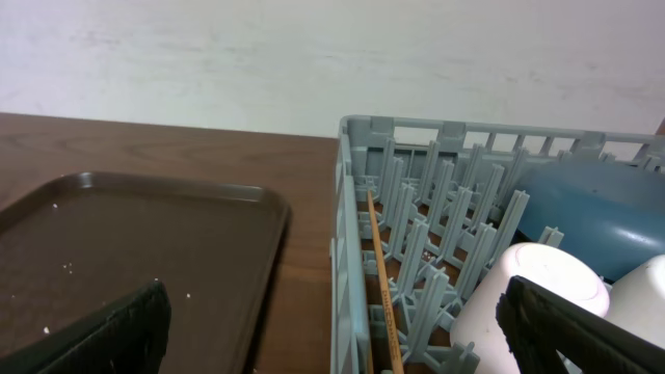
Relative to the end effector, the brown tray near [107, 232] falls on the left.
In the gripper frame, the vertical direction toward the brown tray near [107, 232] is down.
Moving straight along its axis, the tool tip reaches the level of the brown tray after 23 centimetres.
